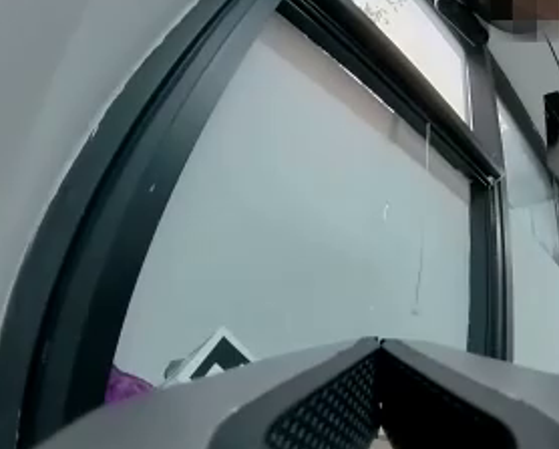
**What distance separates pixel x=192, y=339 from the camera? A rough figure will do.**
Approximately 15 inches.

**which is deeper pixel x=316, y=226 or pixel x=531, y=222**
Pixel x=531, y=222.

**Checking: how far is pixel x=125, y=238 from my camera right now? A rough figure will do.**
Approximately 12 inches.

